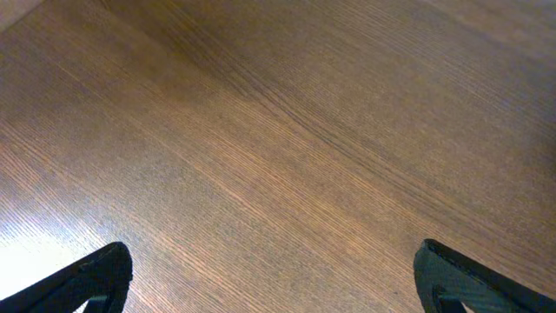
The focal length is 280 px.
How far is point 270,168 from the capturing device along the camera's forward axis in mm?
305

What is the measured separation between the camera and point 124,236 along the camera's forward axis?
276mm

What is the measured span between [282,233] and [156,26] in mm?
303

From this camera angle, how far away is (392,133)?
32.5 centimetres

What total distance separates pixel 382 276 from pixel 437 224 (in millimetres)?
81

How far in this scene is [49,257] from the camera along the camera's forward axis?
26.6cm

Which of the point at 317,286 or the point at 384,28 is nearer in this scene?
the point at 317,286

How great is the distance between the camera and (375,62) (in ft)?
1.170

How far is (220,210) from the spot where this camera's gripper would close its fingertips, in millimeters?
202

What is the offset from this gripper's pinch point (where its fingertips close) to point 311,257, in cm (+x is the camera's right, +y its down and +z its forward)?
(3.4, 6.5, 18.1)

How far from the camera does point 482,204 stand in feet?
0.989

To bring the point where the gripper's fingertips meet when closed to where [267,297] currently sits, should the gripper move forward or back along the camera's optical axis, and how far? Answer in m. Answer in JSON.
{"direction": "forward", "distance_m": 0.168}

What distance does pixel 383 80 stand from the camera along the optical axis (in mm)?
348

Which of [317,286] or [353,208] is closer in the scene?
[317,286]

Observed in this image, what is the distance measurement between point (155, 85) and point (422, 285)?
33.3 centimetres

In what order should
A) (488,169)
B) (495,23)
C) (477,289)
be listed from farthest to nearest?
(495,23)
(488,169)
(477,289)

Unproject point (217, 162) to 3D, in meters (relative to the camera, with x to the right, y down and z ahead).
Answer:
(-0.065, 0.005, 0.305)

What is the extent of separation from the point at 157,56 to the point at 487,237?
42.6 centimetres

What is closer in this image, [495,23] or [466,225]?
[466,225]

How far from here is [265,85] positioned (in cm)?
33.9

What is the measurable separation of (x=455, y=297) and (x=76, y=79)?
1.329ft

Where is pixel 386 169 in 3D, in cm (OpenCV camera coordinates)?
(11.9, 1.4, 31.0)

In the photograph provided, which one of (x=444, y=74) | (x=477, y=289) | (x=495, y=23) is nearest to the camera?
(x=477, y=289)

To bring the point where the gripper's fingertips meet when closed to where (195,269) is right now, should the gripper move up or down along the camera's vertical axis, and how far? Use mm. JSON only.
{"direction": "down", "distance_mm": 73}

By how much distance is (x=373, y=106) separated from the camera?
33.5 cm

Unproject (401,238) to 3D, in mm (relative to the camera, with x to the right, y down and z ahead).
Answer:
(126, 83, 286)

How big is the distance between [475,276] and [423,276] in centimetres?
2.2
